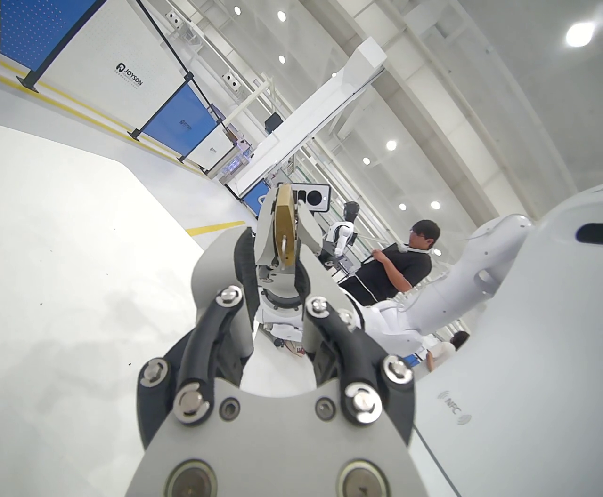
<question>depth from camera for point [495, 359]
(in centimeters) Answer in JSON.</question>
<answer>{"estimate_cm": 20.9}</answer>
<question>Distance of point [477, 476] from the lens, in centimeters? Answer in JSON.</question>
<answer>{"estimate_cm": 14.8}</answer>
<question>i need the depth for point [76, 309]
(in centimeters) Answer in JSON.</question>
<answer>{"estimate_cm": 24.2}</answer>
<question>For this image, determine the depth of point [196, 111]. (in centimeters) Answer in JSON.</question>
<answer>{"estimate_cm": 338.1}</answer>
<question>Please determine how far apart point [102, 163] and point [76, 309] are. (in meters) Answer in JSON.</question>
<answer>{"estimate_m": 0.433}</answer>
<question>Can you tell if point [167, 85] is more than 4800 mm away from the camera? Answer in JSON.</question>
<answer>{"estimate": false}</answer>
